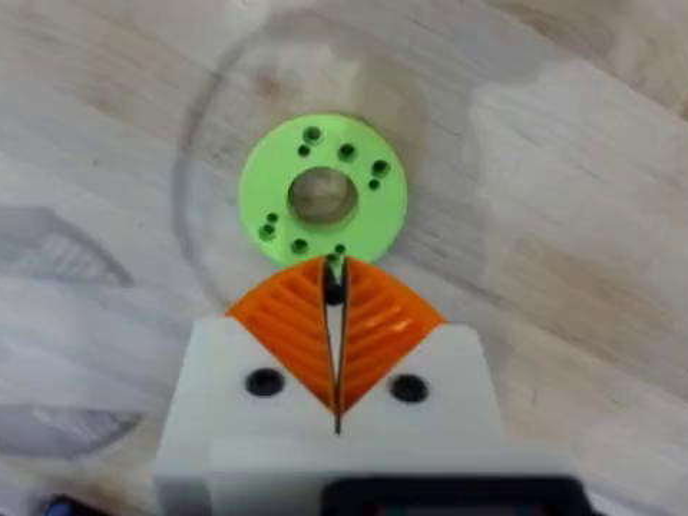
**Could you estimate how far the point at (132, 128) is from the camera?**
27.7 centimetres

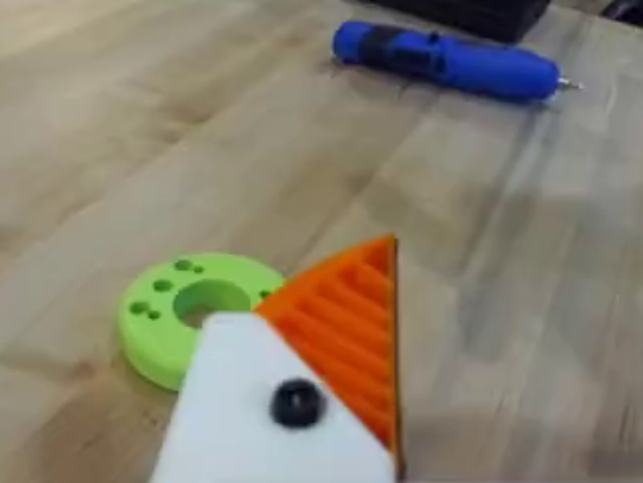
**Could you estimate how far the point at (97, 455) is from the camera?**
32.7 centimetres

